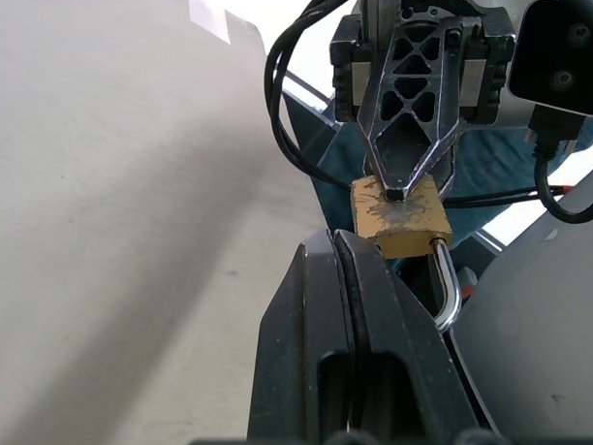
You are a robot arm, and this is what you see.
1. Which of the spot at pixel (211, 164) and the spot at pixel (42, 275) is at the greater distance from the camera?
spot at pixel (211, 164)
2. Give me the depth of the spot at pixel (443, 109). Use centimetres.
12.3
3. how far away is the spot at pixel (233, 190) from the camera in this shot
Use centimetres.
28.5
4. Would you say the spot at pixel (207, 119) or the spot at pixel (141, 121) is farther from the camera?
spot at pixel (207, 119)
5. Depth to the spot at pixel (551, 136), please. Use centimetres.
16.7
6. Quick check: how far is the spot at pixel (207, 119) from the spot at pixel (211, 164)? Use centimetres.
5.7
